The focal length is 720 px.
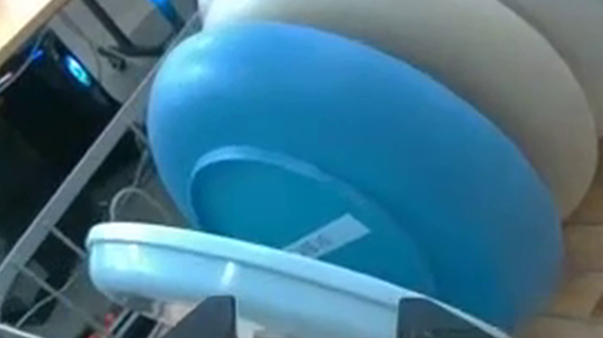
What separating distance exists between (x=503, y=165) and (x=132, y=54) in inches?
119.53

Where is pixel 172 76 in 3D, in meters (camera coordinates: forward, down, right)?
(0.292, -0.037, -0.053)

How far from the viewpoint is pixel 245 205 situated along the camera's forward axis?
0.29 m

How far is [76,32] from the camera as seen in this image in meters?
3.00

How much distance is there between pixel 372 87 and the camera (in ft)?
0.82

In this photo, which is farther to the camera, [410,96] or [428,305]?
[410,96]

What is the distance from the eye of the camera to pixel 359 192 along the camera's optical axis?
0.25m

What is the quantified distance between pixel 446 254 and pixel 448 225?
11mm

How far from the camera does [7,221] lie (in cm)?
224.6

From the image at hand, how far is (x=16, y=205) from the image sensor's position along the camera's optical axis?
7.474ft

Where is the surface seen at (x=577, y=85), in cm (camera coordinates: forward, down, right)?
(28.2, -3.1, 10.4)

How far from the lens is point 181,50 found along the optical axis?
296 mm

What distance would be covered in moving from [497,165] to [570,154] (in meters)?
0.05

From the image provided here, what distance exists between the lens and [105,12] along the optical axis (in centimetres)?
305.9

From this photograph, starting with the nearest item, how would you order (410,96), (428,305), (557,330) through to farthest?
(428,305), (410,96), (557,330)

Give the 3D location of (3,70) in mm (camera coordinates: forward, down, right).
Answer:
(2325, -326, -985)

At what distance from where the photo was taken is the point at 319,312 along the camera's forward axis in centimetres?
18.9

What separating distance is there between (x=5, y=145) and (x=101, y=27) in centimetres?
98.3

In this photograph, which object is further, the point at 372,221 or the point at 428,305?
the point at 372,221

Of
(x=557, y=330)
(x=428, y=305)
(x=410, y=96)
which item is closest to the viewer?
(x=428, y=305)

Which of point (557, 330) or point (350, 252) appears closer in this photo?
point (350, 252)

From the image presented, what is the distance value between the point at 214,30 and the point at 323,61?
0.181 ft

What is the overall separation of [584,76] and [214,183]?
0.490 feet
